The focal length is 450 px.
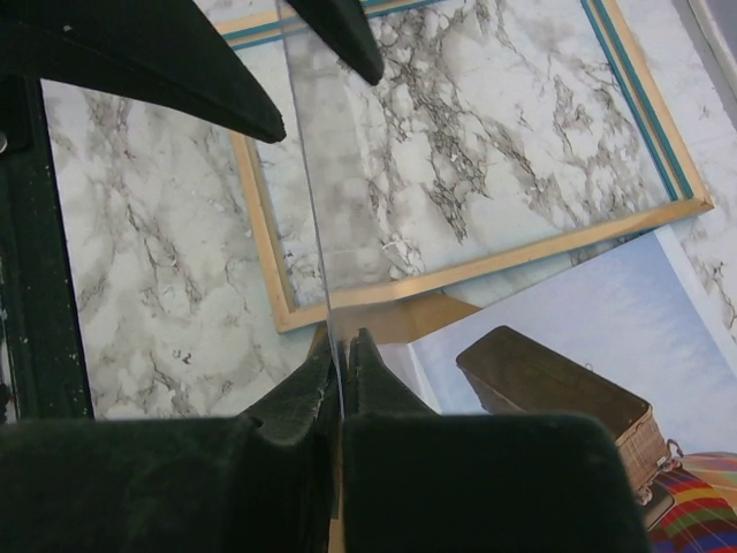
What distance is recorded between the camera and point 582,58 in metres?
0.494

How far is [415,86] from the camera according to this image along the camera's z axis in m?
0.483

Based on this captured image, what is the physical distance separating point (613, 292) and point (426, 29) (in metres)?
0.344

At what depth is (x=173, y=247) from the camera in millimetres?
444

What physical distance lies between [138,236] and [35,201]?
11.4 cm

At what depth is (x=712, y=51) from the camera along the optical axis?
0.500 m

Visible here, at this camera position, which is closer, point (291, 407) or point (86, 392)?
point (291, 407)

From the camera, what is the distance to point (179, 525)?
0.029 metres

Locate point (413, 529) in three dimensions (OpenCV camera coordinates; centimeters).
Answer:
(0.3, 1.6, 2.9)

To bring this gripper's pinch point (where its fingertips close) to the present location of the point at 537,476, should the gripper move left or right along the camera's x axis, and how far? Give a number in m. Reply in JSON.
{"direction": "right", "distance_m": 0.017}

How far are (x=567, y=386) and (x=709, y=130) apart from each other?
32.3cm

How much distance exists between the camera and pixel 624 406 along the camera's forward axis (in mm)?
416

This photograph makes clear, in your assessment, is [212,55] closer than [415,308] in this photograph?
Yes

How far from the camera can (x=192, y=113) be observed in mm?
123

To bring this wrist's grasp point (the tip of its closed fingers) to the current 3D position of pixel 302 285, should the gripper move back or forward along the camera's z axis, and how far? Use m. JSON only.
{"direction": "forward", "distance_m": 0.289}

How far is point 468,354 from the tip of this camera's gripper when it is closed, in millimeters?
294

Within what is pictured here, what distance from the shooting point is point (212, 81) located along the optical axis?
0.411ft

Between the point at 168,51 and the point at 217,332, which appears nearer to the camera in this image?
the point at 168,51

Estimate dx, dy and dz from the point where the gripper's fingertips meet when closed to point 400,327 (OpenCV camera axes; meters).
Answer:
(0.032, 0.025, 0.277)

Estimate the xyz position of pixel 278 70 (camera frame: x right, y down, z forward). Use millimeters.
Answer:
(-102, -226, 485)

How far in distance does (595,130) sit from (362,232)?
0.273m

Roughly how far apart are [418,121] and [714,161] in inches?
12.46

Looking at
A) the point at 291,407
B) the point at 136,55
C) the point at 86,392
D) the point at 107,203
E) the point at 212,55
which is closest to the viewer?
the point at 291,407

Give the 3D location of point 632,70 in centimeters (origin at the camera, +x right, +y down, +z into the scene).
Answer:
(27.5, -22.1, 47.1)

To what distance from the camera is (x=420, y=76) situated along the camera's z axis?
19.12 inches

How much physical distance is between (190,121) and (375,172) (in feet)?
0.667

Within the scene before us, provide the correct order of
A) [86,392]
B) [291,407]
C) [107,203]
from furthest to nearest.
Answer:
1. [107,203]
2. [86,392]
3. [291,407]
